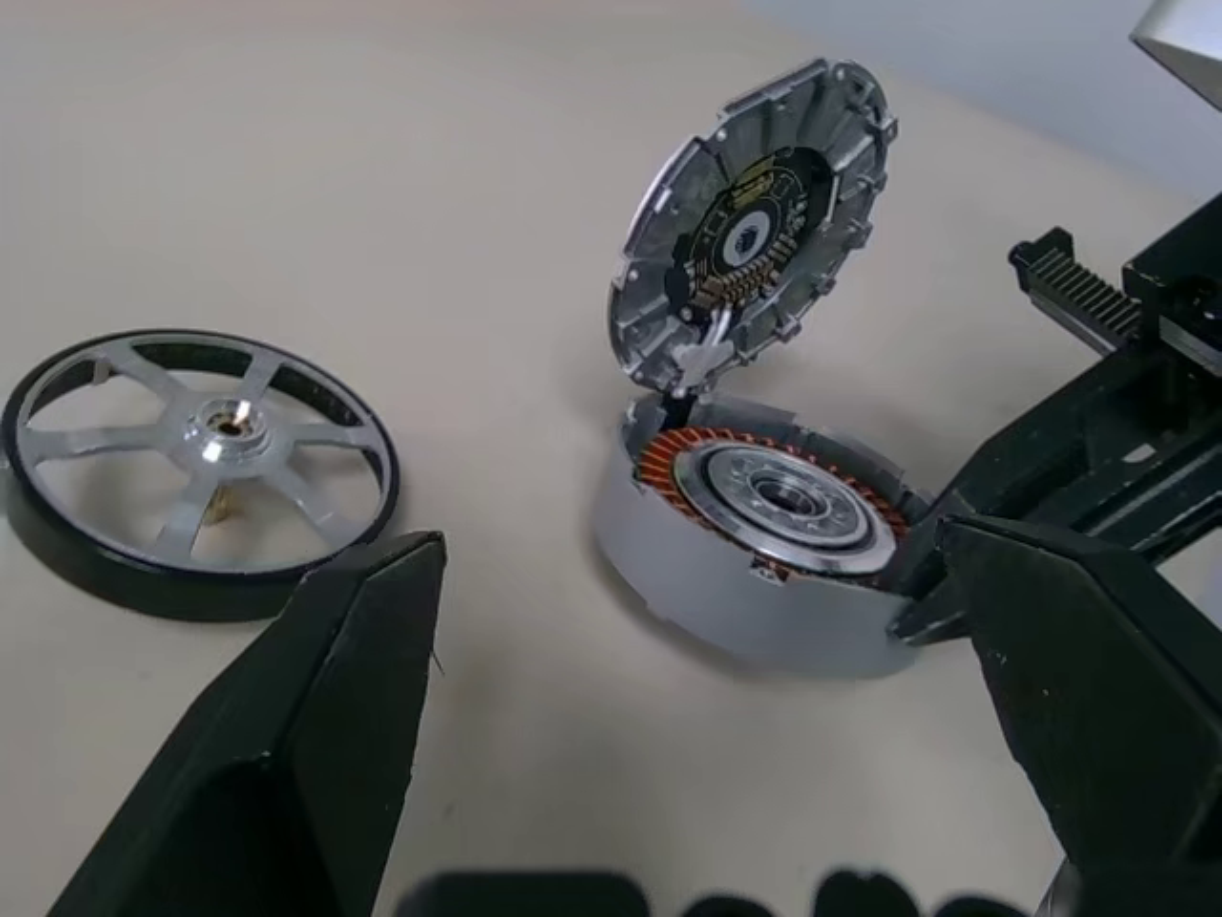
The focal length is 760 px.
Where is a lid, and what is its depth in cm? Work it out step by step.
Location: (749, 224)
Opposite edges: (632, 377), (866, 73)
Span in pixels = sqrt((866 - 632)^2 + (377 - 73)^2) = 384 px
Physical span: about 8.7 cm
Depth = focal length * physical span / span in pixels = 760 * 8.7 / 384 = 17.2 cm
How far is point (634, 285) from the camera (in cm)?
17.4
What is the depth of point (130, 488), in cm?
16.5
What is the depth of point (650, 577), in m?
0.173
